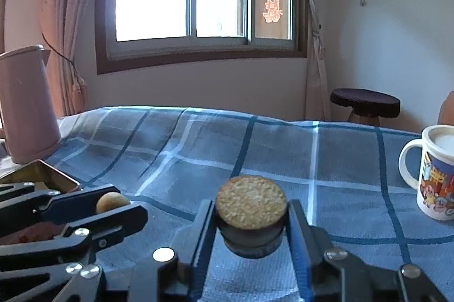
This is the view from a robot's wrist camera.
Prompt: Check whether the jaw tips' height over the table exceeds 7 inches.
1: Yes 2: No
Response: 2

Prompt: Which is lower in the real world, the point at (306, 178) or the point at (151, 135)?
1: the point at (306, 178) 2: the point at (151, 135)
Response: 1

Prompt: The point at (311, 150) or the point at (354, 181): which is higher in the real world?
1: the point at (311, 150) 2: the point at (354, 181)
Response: 1

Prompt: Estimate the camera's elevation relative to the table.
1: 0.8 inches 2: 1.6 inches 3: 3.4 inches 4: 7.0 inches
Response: 4

